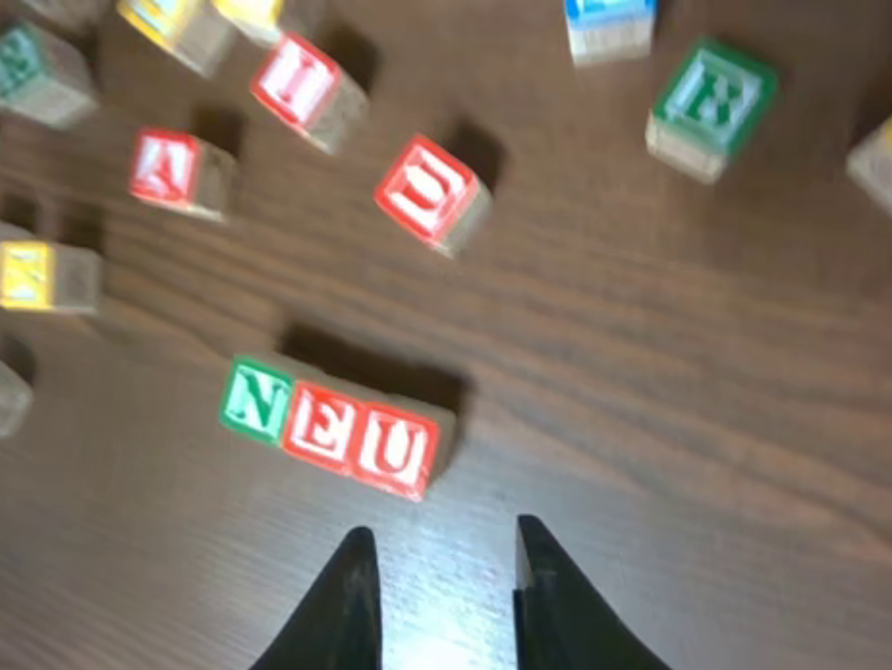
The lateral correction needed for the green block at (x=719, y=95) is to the right.
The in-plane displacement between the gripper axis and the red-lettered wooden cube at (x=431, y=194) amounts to 0.0 cm to the right and 2.5 cm up.
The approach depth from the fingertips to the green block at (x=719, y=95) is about 15.0 cm.
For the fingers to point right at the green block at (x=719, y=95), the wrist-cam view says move up.
